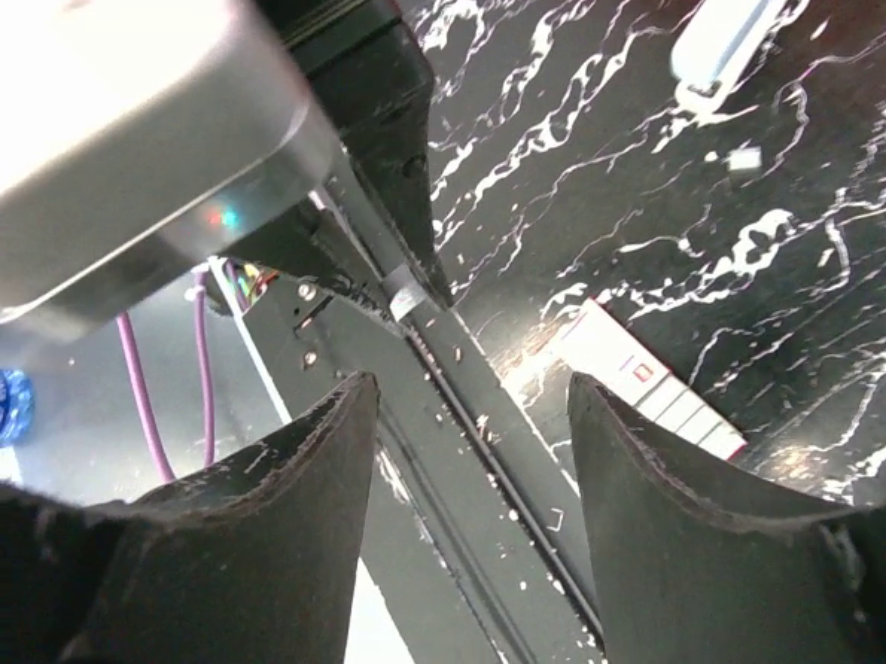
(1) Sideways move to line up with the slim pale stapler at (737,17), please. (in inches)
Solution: I'd say 5.7 in to the right.
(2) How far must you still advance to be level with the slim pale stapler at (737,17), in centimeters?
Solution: About 25.3 cm along the axis.
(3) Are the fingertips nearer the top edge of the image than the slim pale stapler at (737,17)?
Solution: No.
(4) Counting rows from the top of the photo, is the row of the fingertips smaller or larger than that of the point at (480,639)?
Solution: The row number is smaller for the fingertips.
